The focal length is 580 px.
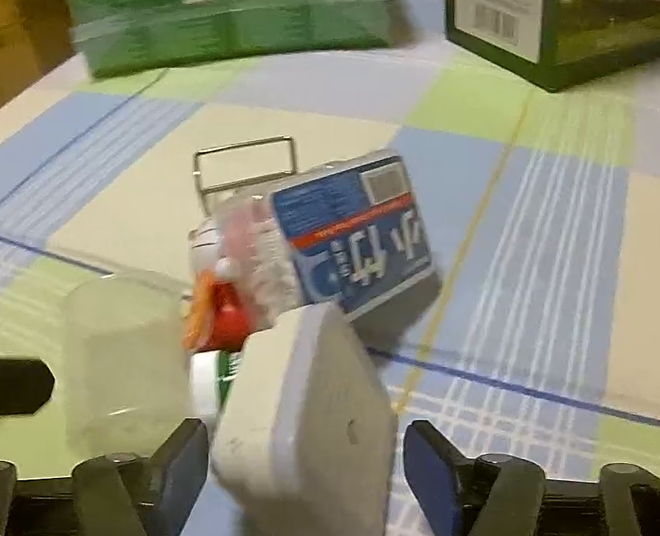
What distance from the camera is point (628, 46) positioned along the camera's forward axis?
15.91 inches

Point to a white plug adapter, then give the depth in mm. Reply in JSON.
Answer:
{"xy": [307, 424], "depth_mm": 145}

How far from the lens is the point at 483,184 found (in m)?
0.312

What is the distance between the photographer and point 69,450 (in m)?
0.205

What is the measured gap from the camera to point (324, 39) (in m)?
0.451

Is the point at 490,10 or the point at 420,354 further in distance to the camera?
the point at 490,10

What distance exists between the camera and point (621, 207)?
11.44 inches

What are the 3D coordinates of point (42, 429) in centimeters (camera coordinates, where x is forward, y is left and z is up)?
(21.2, 11.8, -6.6)

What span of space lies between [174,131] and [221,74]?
0.289ft

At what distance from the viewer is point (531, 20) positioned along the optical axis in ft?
1.217

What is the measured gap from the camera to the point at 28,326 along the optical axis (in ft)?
0.843

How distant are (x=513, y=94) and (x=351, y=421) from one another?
0.307m

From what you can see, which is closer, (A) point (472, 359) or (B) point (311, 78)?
(A) point (472, 359)

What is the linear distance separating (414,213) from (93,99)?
1.088 ft

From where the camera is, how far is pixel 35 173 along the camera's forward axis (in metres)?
0.364

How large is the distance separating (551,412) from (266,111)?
278 mm

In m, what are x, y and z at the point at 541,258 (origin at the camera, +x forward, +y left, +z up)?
(0.266, -0.102, 0.005)

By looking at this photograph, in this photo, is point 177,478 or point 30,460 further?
point 30,460
